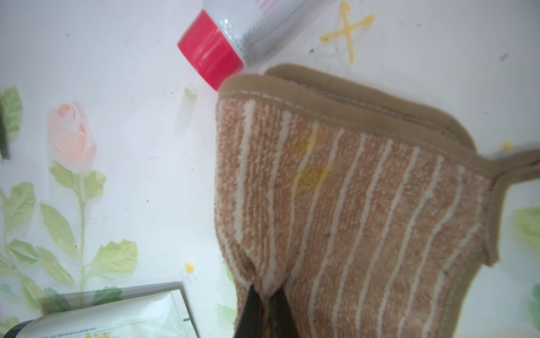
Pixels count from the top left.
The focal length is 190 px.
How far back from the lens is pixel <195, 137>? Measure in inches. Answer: approximately 5.1 inches
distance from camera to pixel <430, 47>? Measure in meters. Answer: approximately 0.099 meters
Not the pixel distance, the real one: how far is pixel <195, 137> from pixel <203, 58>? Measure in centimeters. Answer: approximately 5.0 centimeters
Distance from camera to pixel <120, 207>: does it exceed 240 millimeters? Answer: no
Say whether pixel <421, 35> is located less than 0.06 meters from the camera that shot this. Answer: no
